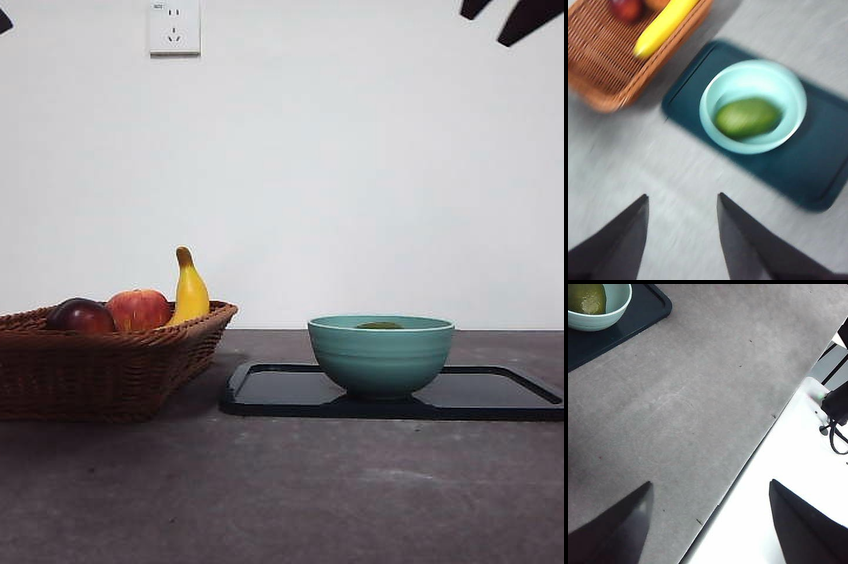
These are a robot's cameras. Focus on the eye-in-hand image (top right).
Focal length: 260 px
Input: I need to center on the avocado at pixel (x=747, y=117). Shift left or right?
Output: I'm going with right.
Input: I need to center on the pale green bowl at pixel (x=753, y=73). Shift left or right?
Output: I'm going with right.
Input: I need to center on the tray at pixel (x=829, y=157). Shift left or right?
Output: I'm going with right.
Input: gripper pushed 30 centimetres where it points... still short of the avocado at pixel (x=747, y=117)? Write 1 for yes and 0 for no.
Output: 0
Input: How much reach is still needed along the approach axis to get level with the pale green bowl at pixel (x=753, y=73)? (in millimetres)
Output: Something like 247 millimetres.
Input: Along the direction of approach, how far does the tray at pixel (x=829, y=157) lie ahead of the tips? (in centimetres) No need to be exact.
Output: Approximately 20 centimetres.
